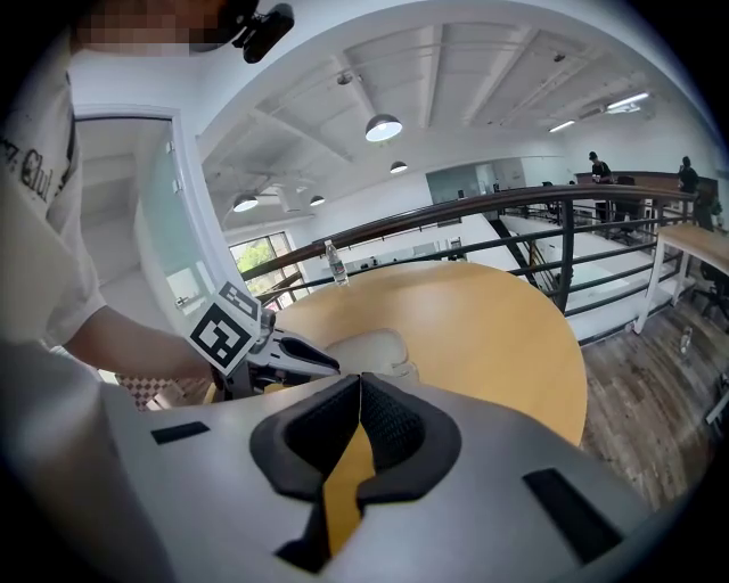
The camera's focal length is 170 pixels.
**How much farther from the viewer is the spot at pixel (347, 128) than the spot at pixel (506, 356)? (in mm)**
Approx. 3101 mm.

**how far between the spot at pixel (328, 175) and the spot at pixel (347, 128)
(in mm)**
Approx. 2245 mm.

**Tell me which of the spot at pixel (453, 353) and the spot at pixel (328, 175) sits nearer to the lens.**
The spot at pixel (453, 353).

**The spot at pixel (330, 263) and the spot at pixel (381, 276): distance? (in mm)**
Approx. 243 mm.

